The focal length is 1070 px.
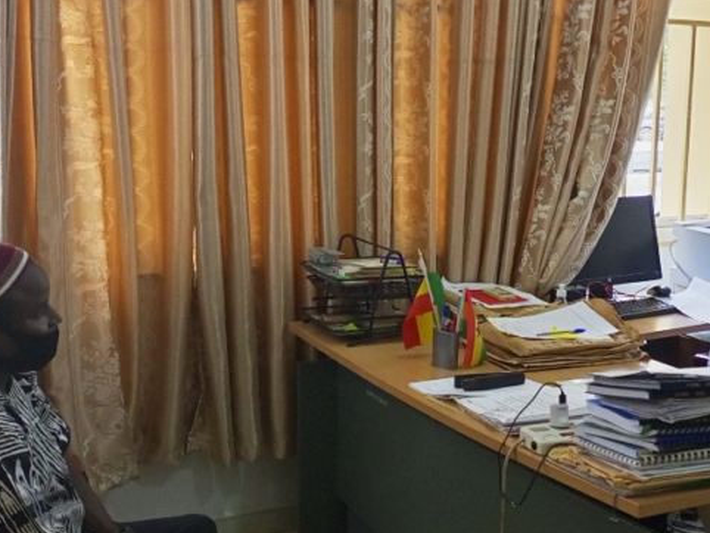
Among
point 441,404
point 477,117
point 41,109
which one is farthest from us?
point 477,117

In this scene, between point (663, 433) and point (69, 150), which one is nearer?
point (663, 433)

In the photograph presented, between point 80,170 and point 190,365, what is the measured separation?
2.07 feet

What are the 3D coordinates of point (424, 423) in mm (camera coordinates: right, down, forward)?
(169, 378, 2556)

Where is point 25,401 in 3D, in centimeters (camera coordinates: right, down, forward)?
(-57, 24, 191)

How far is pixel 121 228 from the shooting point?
113 inches

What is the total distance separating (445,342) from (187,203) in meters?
0.81

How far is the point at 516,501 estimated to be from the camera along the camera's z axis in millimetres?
2203

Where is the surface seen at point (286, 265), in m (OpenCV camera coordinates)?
(-0.19, 0.00, 3.06)

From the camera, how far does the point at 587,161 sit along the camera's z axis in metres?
3.42

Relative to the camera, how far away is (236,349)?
3.04 metres

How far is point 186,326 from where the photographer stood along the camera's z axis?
2979 millimetres

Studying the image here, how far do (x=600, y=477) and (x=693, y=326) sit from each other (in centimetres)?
147

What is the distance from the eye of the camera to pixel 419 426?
8.49 feet

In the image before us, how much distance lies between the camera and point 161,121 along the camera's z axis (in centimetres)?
291

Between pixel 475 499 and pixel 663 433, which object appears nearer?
pixel 663 433

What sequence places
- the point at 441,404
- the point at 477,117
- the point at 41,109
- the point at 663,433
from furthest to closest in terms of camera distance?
the point at 477,117 > the point at 41,109 > the point at 441,404 > the point at 663,433

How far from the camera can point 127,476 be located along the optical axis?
117 inches

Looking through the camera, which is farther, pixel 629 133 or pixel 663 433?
pixel 629 133

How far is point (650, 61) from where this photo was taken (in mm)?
3467

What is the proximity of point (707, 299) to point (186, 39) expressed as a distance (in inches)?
69.2

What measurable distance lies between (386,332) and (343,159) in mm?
566

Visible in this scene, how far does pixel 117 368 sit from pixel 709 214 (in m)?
2.38
